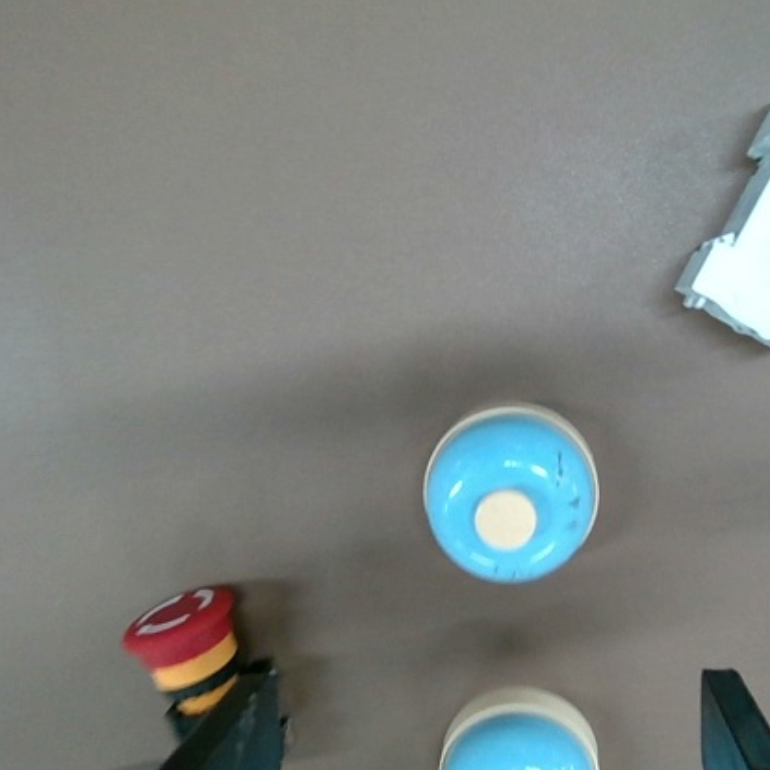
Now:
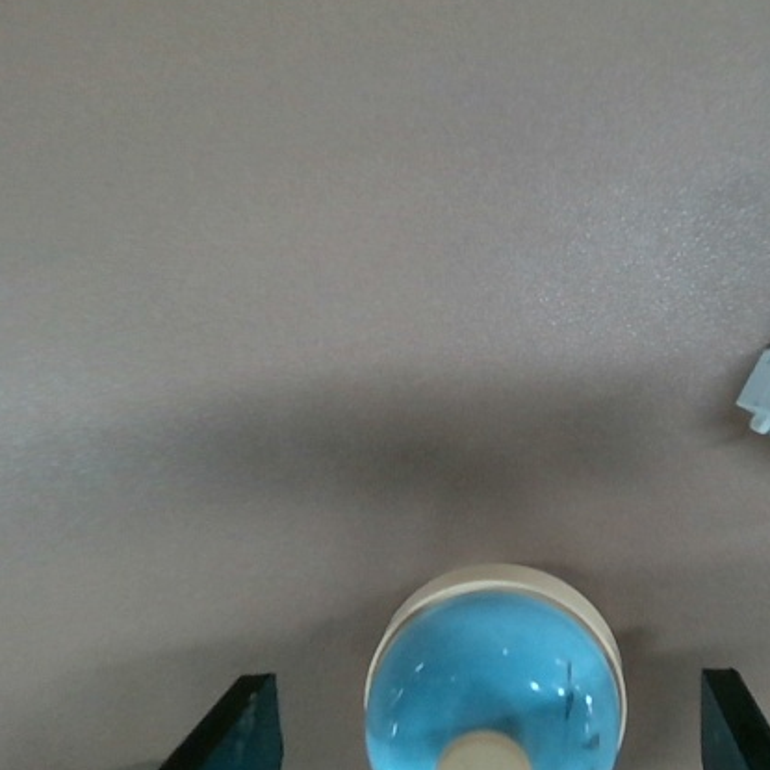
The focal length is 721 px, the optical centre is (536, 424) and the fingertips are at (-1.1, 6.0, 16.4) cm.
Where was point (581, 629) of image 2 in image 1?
[566, 438]
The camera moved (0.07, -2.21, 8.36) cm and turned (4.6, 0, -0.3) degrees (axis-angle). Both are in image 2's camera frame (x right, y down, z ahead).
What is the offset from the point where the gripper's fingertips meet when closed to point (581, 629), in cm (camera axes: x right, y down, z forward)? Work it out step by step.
In image 1: (566, 438)
Lens distortion: small
With the camera's turn undone = (566, 438) rotated by (-4.6, 0, 0.3) degrees = (566, 496)
Parallax in y = 496 − 629 = -133 px
Pixels from centre = 496 − 424 = 72 px
Depth = (focal length × move down − pixels from centre × move ahead) / parallax = (721 × (-2.21) − 72 × 8.36) / (-133) = (-1593.41 − 601.92) / (-133) = -2195.33 / (-133) = 16.5 cm
Right of the camera = (x − centre x) × depth / focal length = (581 − 536) × 16.5 / 721 = 1.0 cm
Down from the camera = (y − centre y) × depth / focal length = (629 − 424) × 16.5 / 721 = 4.7 cm
Offset = (right, down, depth) − fingertips = (1.0, 4.7, 16.5) − (-1.1, 6.0, 16.4) = (2.1, -1.3, 0.1) cm
If I closed now, would that point be between the fingertips? maybe
